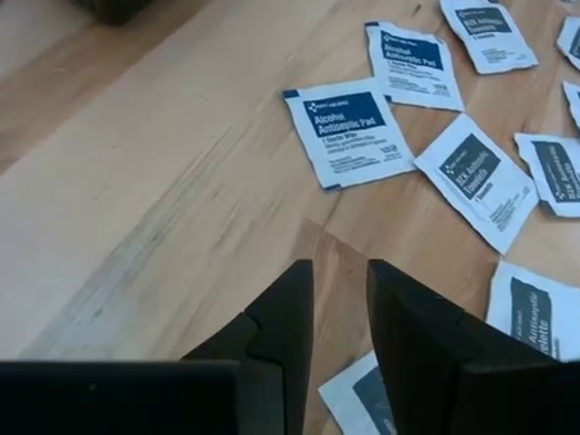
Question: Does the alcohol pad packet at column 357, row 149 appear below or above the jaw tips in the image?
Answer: The alcohol pad packet at column 357, row 149 appears above the jaw tips in the image.

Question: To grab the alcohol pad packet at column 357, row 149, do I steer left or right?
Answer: Hmm, right.

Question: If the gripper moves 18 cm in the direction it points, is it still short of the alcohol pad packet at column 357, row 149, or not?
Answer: No.

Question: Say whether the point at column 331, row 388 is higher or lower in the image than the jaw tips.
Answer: The point at column 331, row 388 is lower in the image.

